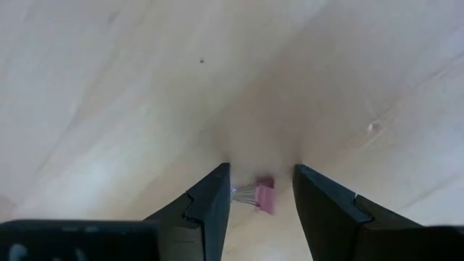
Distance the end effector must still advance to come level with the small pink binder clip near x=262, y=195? 0.006 meters
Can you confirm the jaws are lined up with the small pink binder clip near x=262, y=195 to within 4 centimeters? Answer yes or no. yes
